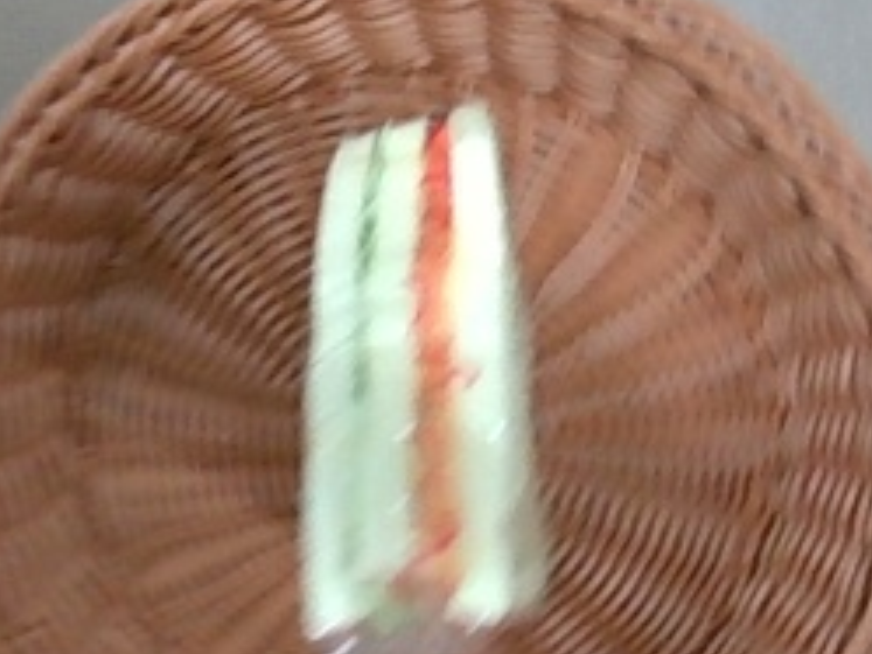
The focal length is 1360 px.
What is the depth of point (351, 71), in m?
0.392
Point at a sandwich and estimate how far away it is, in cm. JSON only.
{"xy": [425, 382], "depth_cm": 32.9}
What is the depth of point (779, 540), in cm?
41.5
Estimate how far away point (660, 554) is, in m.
0.421
